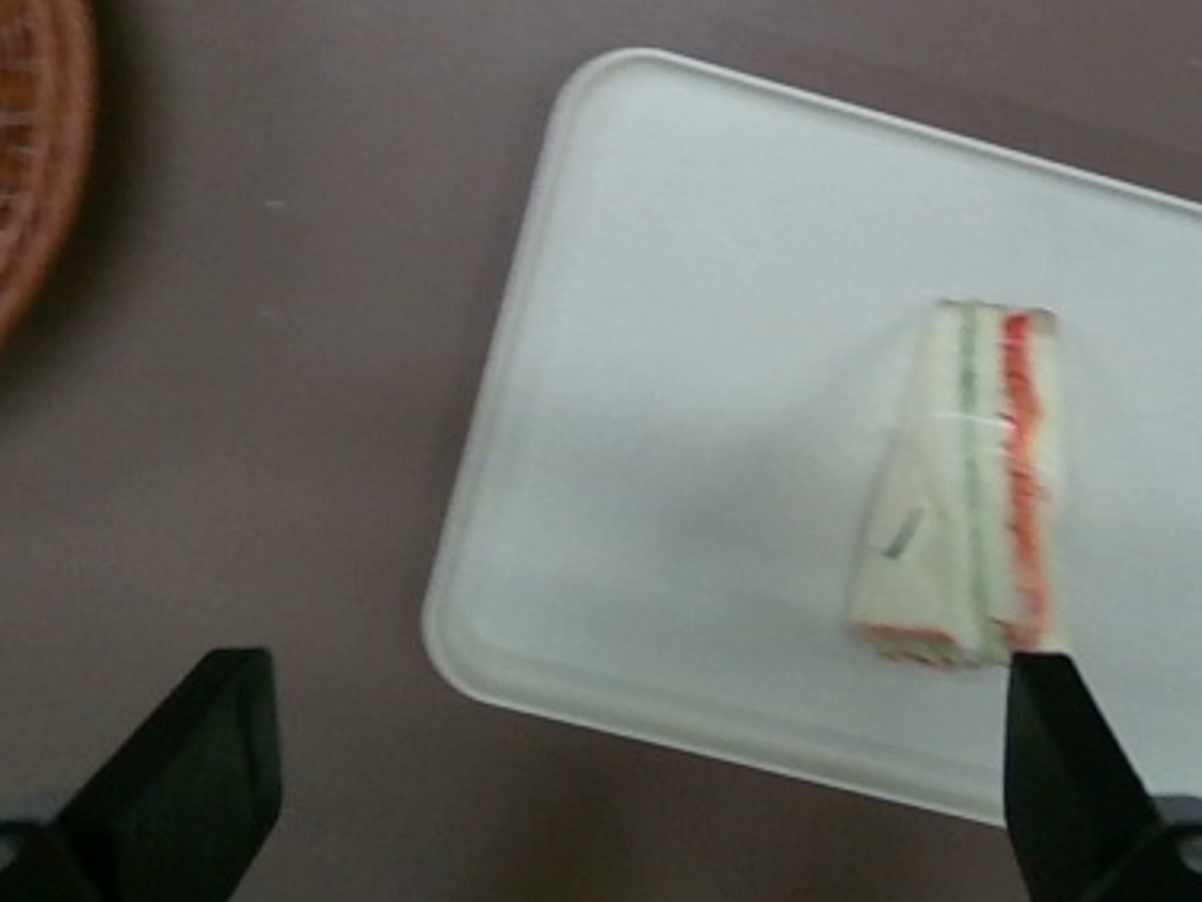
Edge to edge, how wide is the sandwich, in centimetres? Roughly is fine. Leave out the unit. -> 7
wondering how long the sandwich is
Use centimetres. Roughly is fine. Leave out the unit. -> 14
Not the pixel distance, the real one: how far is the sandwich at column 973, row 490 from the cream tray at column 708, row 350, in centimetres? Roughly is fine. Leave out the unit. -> 12
